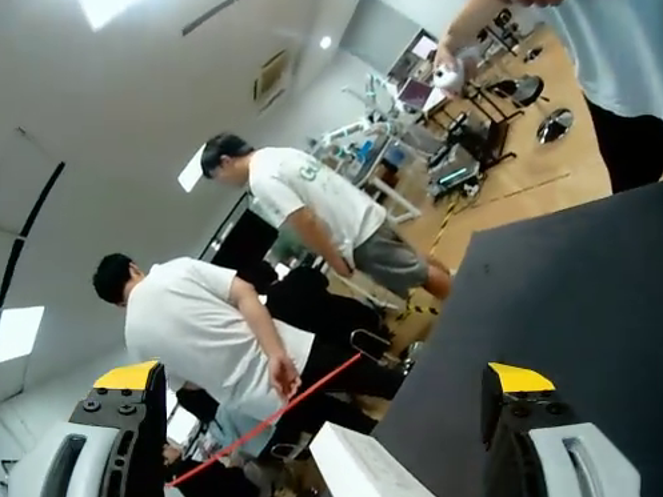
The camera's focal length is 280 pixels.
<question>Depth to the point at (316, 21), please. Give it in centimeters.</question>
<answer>312.1 centimeters.</answer>
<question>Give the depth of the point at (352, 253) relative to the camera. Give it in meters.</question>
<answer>1.210 meters.</answer>
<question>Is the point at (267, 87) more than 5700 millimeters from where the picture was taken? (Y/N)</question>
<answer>N.</answer>
